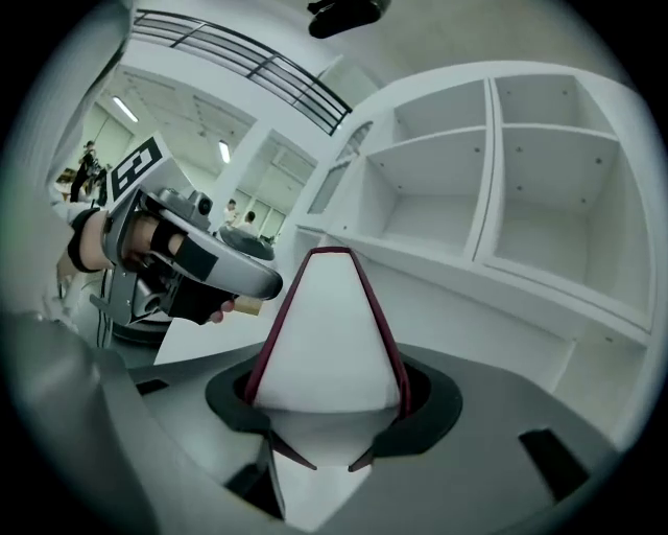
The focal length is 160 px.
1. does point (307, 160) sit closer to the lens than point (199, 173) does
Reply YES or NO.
YES
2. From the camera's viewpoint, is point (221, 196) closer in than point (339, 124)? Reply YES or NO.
YES
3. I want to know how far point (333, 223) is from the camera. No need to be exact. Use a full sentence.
From the lens, point (333, 223) is about 0.5 m away.
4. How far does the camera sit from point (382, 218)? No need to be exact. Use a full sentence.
The distance from the camera to point (382, 218) is 0.6 m.
